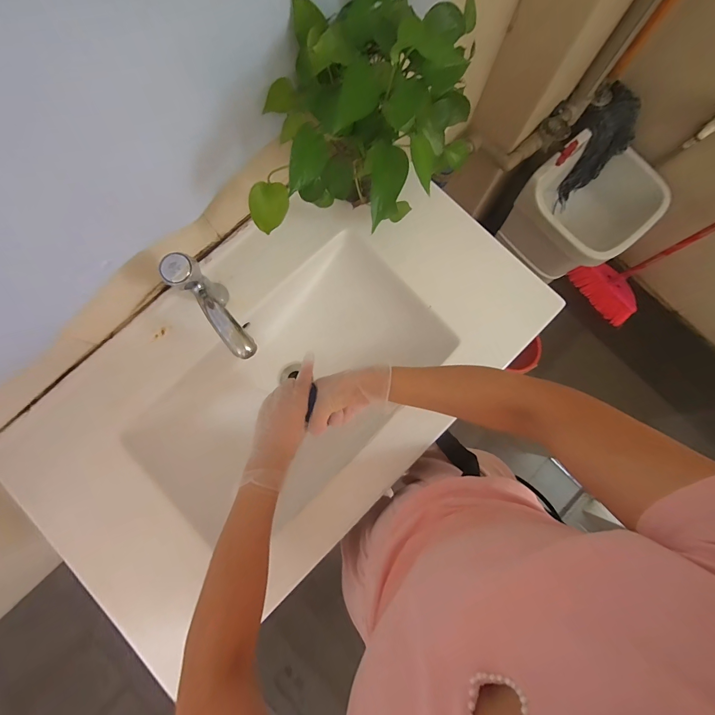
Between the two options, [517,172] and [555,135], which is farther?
[517,172]

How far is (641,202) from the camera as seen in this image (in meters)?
1.15

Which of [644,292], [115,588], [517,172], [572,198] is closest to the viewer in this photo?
[115,588]

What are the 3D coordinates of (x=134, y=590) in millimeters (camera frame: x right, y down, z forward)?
(-322, 337, 502)

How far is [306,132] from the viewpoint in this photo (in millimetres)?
329

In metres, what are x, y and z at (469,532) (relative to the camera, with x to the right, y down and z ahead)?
(0.098, 0.154, 0.305)

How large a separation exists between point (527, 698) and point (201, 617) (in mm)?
275

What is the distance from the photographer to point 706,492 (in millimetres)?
192

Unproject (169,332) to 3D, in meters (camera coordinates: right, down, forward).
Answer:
(-0.298, -0.040, 0.549)

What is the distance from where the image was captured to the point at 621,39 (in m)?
0.80

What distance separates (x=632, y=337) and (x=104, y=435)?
1776 millimetres

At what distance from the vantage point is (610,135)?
3.552ft

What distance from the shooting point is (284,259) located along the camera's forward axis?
1.965ft

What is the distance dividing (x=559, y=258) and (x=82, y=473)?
142.9 centimetres

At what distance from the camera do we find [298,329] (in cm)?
63.5

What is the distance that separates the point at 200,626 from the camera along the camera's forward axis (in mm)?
308

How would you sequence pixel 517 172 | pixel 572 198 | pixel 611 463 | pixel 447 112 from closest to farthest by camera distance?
pixel 611 463 < pixel 447 112 < pixel 517 172 < pixel 572 198

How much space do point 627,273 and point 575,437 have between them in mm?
1618

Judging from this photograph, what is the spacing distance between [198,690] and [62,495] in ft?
1.26

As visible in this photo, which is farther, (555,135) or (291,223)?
(555,135)

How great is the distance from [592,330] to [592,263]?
462mm

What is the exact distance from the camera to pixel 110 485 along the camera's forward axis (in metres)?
0.51

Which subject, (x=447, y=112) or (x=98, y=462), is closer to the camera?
(x=447, y=112)
